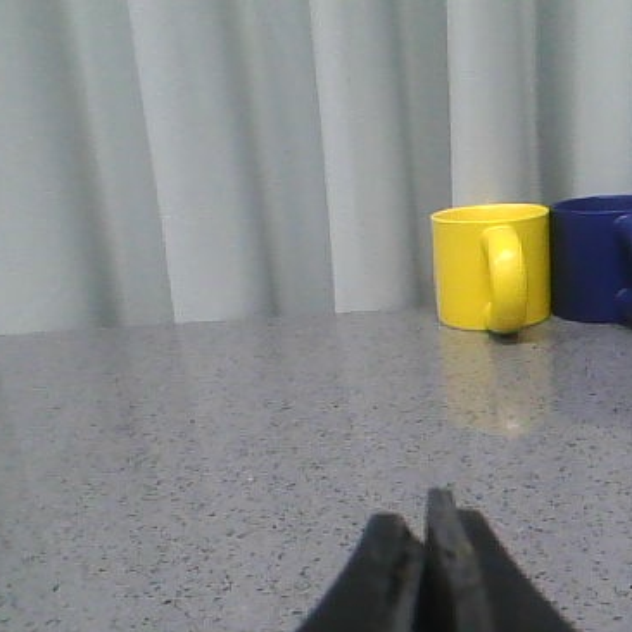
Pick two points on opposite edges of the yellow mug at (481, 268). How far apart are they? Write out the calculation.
Real size ≈ 8.4 cm
Edge pixels: (435, 269), (548, 267)
Size in the image = sqrt((548 - 435)^2 + (269 - 267)^2) = 113 px
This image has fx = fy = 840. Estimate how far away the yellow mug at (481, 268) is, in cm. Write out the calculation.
Distance = focal length * real size / size in the image = 840 * 8.4 / 113 = 62.4 cm
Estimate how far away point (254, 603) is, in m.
0.30
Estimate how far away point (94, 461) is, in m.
0.44
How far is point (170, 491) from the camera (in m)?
0.40
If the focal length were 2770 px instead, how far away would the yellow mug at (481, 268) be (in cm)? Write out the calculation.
Distance = focal length * real size / size in the image = 2770 * 8.4 / 113 = 205.9 cm
